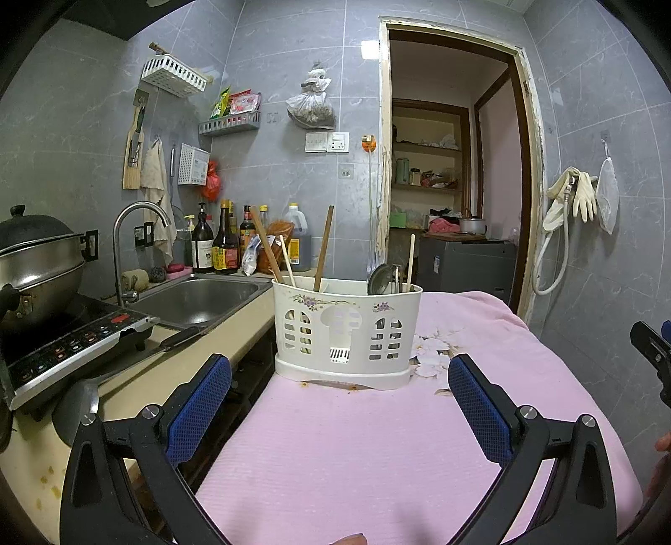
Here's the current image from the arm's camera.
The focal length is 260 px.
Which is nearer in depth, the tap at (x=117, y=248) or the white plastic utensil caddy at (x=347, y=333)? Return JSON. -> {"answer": "white plastic utensil caddy"}
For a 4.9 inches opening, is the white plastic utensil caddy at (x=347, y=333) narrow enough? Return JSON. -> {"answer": false}
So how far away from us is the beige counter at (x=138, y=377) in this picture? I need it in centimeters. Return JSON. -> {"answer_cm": 25.9}
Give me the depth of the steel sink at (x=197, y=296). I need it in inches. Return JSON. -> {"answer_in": 31.3}
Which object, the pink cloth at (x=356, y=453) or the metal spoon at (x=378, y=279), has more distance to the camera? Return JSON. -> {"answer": "metal spoon"}
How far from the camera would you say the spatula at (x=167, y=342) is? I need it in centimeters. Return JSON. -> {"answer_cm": 32.5}
